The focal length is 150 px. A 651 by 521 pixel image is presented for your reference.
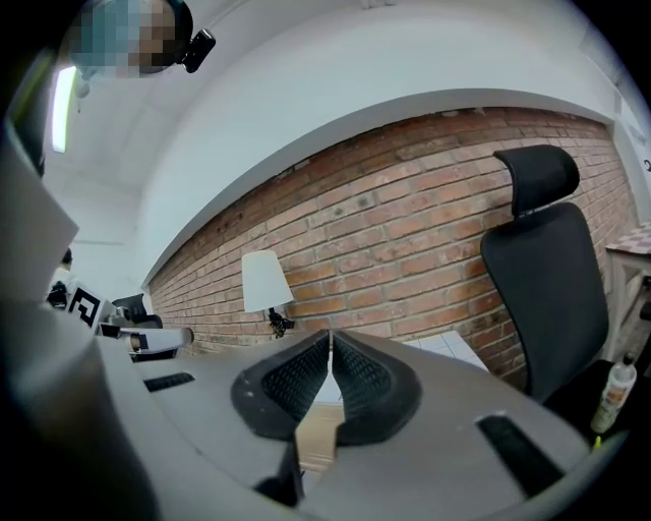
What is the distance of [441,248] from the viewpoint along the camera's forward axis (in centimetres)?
39.1

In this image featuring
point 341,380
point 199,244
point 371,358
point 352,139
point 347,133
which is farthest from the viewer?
point 199,244

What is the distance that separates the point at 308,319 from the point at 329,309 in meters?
0.09

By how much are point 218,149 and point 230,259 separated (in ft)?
1.82

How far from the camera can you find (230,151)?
0.52 metres

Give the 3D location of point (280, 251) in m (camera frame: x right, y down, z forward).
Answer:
(-0.190, -0.021, 0.579)

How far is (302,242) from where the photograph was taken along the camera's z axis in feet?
1.79

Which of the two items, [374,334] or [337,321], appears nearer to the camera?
[374,334]

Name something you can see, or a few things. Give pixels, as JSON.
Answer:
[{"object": "dish", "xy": [319, 421]}]

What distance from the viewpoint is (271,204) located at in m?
0.60

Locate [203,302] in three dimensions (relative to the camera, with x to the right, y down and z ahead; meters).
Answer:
(-0.789, 0.286, 0.791)

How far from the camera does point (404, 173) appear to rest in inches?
16.83

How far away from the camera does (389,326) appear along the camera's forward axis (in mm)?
439

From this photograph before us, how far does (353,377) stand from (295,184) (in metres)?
0.62

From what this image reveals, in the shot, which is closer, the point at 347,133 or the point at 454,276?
the point at 454,276

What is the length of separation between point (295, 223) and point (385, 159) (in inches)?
15.22

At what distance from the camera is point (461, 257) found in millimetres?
370

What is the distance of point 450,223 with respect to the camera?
1.260ft
